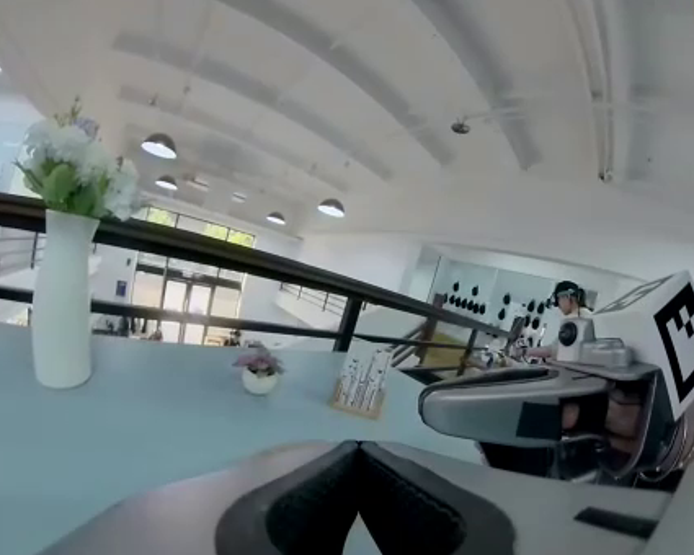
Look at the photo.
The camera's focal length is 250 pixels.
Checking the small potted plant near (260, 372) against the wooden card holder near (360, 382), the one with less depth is the small potted plant.
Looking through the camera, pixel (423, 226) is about 14.9 ft away.
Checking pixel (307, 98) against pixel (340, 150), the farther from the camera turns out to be pixel (340, 150).
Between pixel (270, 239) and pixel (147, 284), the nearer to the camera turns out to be pixel (147, 284).
